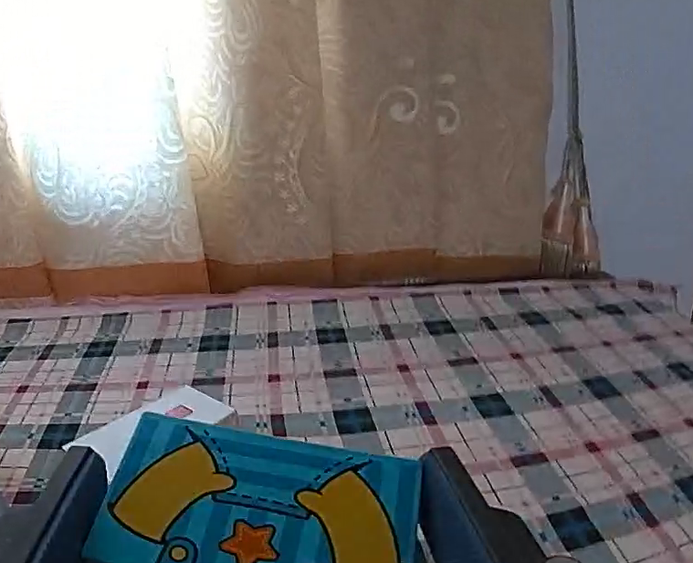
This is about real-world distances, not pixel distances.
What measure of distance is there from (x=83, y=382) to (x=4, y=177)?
0.20 m

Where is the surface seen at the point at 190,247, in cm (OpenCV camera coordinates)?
(-13.0, -2.9, 45.9)

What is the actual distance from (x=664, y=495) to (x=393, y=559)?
8.54 inches

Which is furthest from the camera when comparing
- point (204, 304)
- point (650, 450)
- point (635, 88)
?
point (635, 88)

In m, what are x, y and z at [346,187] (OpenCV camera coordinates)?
(0.001, -0.078, 0.467)

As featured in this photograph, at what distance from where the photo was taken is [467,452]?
0.915 feet

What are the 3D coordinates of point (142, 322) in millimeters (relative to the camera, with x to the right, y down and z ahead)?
(-157, 31, 414)

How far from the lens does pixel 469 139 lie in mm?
473

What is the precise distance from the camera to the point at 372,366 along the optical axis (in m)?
0.36

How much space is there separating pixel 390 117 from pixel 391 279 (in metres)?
0.14

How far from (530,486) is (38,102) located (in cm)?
43.3

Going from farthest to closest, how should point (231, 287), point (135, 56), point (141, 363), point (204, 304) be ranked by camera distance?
point (231, 287), point (204, 304), point (135, 56), point (141, 363)

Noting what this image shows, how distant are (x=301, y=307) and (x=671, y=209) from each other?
495 mm

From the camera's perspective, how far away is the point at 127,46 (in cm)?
38.3

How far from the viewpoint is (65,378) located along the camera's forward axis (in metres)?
0.34

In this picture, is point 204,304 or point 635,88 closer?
point 204,304

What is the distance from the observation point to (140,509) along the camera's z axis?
9.8cm

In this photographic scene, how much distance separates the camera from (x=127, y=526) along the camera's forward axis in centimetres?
9.4

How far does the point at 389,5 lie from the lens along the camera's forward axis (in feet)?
1.34

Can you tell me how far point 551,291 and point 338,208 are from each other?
0.683 ft

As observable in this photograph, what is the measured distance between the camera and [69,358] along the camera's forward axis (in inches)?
14.10

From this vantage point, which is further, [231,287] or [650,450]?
[231,287]
